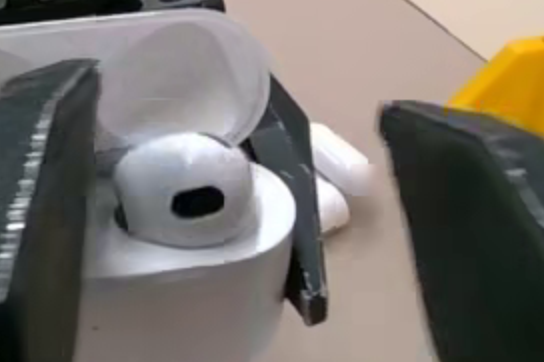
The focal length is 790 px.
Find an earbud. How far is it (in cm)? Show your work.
Position in the image: (185, 187)
Edge pixels: (117, 194), (253, 186)
Span in the image = sqrt((253 - 117)**2 + (194 - 186)**2) = 136 px
Actual span ~ 1.8 cm
Distance from the camera = focal length * actual span / span in the image = 790 * 1.8 / 136 = 10.5 cm
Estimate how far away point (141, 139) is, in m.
0.110
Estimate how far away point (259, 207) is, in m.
0.107
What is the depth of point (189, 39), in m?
0.112
